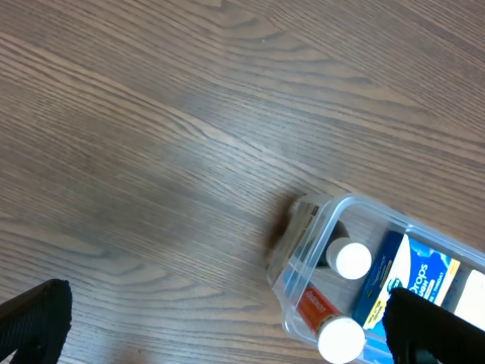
- How much reach is still needed along the approach axis to get level with the container located at (296,271)? Give it in mm. Just the number.
= 159
- Where does the container located at (296,271) sit laterally compared with the fingertips? Give it in mm. Just the number. Use signs: + is right.
= +63
